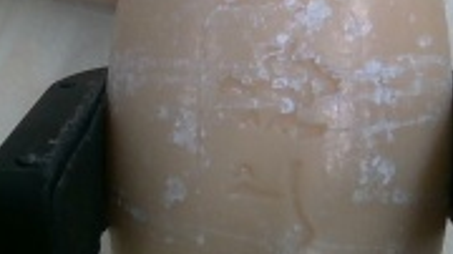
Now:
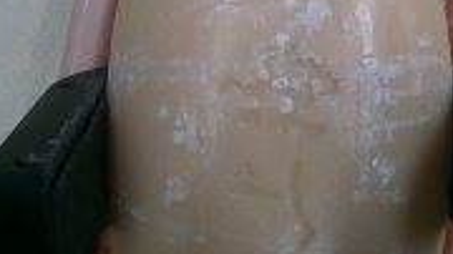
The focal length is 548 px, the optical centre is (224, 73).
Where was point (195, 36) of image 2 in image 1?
moved
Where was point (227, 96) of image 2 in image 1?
moved
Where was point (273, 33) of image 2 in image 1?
moved
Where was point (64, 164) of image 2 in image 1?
on the gripper
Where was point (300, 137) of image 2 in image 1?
moved
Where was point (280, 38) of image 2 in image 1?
moved
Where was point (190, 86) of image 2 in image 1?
moved
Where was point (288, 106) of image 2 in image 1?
moved
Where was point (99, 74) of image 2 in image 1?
on the gripper
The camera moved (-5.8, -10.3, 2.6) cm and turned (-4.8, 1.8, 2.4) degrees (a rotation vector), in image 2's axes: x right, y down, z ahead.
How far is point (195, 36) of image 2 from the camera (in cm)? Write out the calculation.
Match in image 1: it moved, so can't triangulate
Estimated depth ≈ 7.6 cm
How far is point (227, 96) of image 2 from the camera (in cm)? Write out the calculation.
Match in image 1: it moved, so can't triangulate
Estimated depth ≈ 7.5 cm
